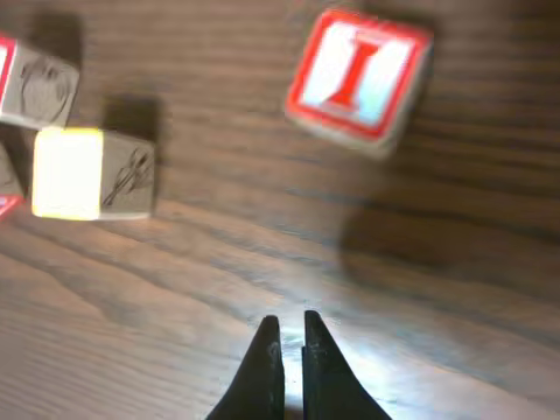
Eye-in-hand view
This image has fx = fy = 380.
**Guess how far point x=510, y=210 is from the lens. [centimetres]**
Approx. 11.5 centimetres

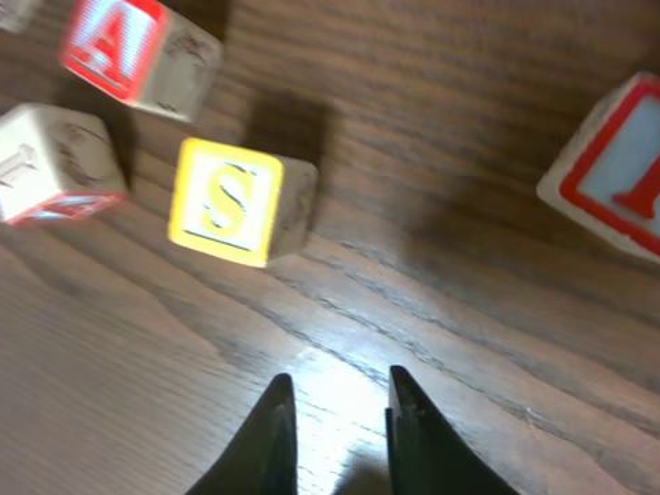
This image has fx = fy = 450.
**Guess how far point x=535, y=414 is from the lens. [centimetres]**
Approx. 13.1 centimetres

